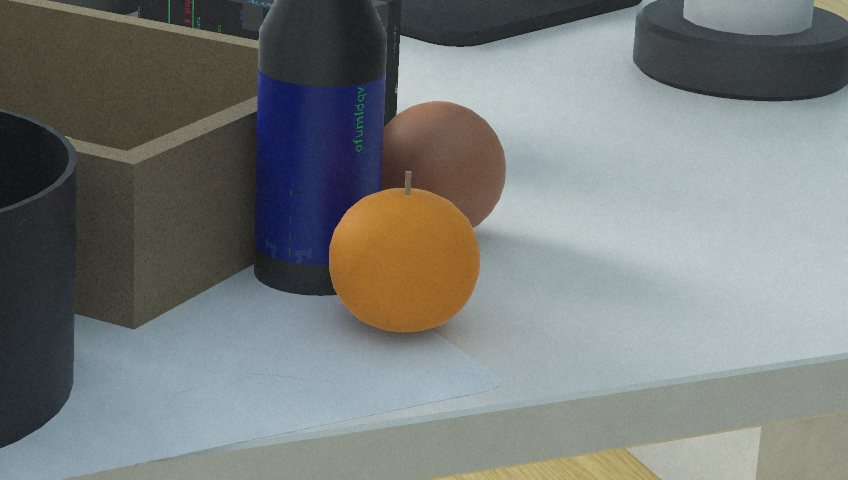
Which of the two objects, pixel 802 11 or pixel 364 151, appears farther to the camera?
pixel 802 11

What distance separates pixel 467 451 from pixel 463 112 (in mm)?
216

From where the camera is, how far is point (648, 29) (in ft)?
4.28

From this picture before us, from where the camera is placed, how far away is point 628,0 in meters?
1.48

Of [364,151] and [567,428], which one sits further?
[364,151]

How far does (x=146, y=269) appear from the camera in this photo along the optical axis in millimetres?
897

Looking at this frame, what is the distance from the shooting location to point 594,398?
2.827 feet

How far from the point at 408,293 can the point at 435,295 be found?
0.01 metres

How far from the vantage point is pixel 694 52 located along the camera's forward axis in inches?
50.25

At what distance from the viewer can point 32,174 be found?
0.86 m

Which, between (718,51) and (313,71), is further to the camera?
(718,51)

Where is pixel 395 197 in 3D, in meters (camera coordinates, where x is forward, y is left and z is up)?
(0.893, 0.012, 0.018)

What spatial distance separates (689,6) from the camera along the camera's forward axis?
131.4cm

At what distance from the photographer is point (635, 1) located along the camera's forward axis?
58.60 inches

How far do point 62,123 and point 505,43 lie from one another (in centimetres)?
36.0

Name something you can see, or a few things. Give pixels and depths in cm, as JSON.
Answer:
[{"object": "ball", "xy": [446, 156], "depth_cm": 98.5}]

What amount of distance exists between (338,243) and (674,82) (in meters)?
0.45

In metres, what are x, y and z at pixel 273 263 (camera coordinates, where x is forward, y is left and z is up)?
(0.946, 0.068, -0.011)
